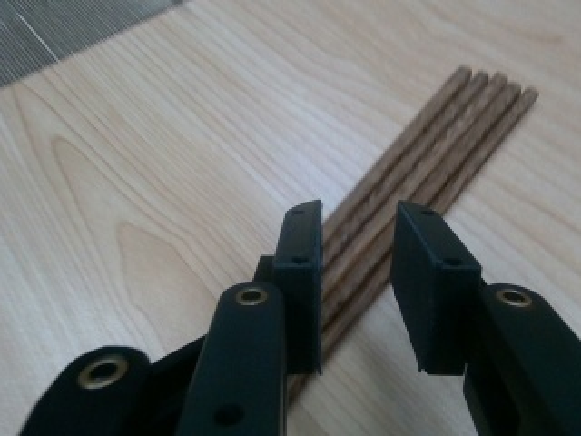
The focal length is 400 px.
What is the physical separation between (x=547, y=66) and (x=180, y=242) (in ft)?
0.63

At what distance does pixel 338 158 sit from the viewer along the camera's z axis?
166 mm

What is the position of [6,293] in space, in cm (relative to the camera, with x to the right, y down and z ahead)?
(-10.0, 2.7, 14.6)

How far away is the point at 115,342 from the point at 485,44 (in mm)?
215

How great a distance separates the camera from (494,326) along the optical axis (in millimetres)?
61

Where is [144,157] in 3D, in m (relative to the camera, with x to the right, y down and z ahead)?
(-0.062, -0.026, 0.173)

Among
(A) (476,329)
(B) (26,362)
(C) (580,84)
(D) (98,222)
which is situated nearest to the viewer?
(A) (476,329)

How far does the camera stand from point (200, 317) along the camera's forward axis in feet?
0.45

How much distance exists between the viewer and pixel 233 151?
17.2 centimetres

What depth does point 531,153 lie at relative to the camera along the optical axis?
161 millimetres

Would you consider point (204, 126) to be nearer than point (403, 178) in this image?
No

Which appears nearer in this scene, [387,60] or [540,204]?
[540,204]

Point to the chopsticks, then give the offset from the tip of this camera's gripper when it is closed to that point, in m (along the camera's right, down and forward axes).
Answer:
(425,153), offset (0.039, -0.033, 0.047)

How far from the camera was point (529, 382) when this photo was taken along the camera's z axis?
5.0cm

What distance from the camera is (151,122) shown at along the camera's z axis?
18.3cm

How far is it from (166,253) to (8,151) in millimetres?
92

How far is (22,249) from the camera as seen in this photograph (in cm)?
15.5

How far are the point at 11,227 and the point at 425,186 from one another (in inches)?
6.37
